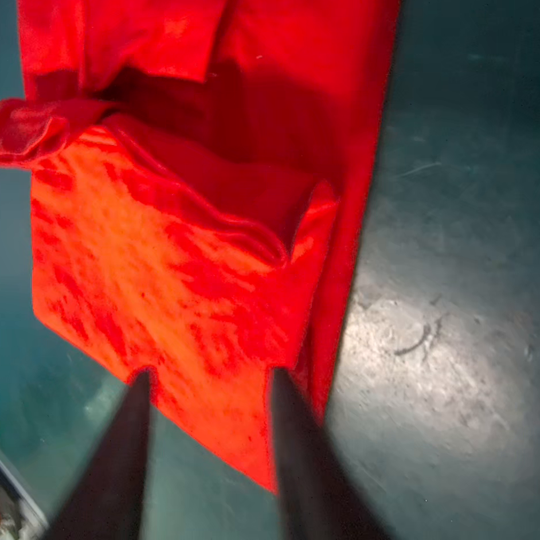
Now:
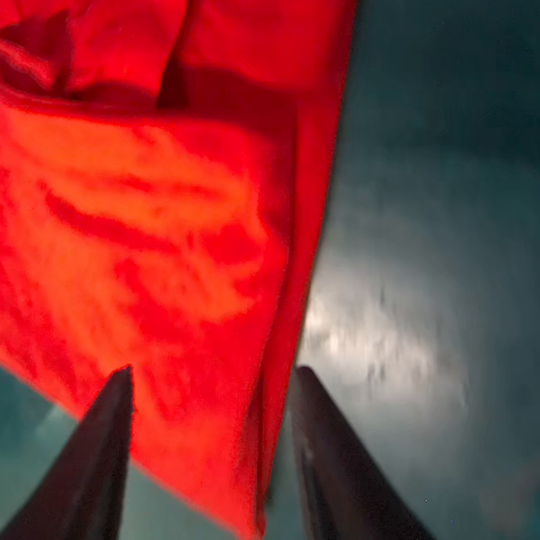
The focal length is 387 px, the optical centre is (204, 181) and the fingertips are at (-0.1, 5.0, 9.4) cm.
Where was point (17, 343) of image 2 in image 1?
[71, 310]
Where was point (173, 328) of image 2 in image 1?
[222, 285]
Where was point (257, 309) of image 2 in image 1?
[306, 259]
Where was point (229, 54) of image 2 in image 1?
[280, 7]
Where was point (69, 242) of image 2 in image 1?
[122, 207]
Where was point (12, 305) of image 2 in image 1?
[67, 274]
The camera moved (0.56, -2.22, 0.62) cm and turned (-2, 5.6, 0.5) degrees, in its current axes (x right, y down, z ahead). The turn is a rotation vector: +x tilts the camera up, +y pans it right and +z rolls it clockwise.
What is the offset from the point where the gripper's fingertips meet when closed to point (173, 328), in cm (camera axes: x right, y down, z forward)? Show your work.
In image 1: (222, 285)
Lens distortion: small
Corrected for the turn = (222, 285) rotated by (2, -5.6, -0.5) degrees = (185, 271)
Disparity in y = 271 - 328 = -57 px
Pixels from centre = 271 - 181 = 90 px
Depth = (focal length · move down - pixels from centre · move ahead) / disparity = (387 · (-2.22) - 90 · 0.62) / (-57) = (-859.14 - 55.8) / (-57) = -914.94 / (-57) = 16.1 cm
Right of the camera ≈ -1.3 cm
Down from the camera ≈ 5.7 cm
From the fingertips = (right, down, depth) - fingertips = (-1.3, 5.7, 16.1) - (-0.1, 5.0, 9.4) = (-1.2, 0.7, 6.7) cm
Between the fingers? no
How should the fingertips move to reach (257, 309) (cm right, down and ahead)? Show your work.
In image 1: (306, 259)
Lens distortion: small
Corrected for the turn = (306, 259) rotated by (2, -5.6, -0.5) degrees = (267, 243)
Disparity in y = 243 - 309 = -66 px
Pixels from centre = 243 - 181 = 62 px
Depth = (focal length · move down - pixels from centre · move ahead) / disparity = (387 · (-2.22) - 62 · 0.62) / (-66) = (-859.14 - 38.44) / (-66) = -897.58 / (-66) = 13.6 cm
Right of the camera ≈ 1.8 cm
Down from the camera ≈ 4.2 cm
From the fingertips = (right, down, depth) - fingertips = (1.8, 4.2, 13.6) - (-0.1, 5.0, 9.4) = (1.9, -0.8, 4.2) cm
Between the fingers? no
